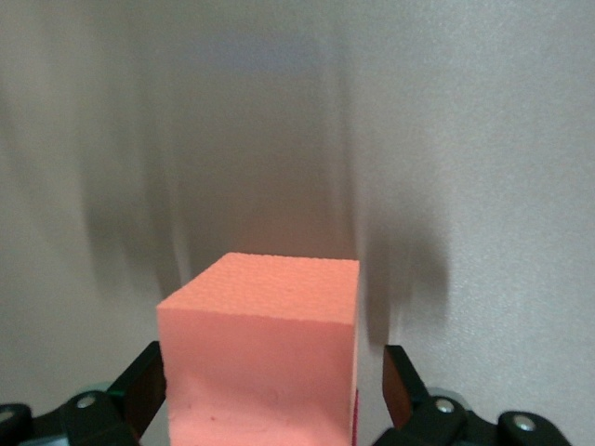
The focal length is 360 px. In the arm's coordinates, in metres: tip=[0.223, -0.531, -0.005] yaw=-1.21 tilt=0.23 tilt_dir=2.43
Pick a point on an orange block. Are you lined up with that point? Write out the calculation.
Orange block: at (261, 362)
Going straight down, the gripper lands at: (280, 358)
Offset right in the image: about 0.010 m, after correcting for the viewing angle (in raw pixels, the point is left of the landing spot)
Offset up in the image: about 0.033 m
Image right, in the arm's axes = (cos(yaw), sin(yaw)) = (cos(-1.21), sin(-1.21)) = (0.353, -0.936)
Image up, in the arm's axes = (-sin(yaw), cos(yaw)) = (0.936, 0.353)
Move = offset right * image right + offset up * image up = 0.010 * (0.353, -0.936) + 0.033 * (0.936, 0.353) = (0.034, 0.002) m
New position = tip + move = (0.223, -0.531) + (0.034, 0.002) = (0.257, -0.529) m
Distance to move = sqrt(0.034^2 + 0.002^2) = 0.034 m
Lined up (within 0.02 m)? 0.034 >= 0.02, so no
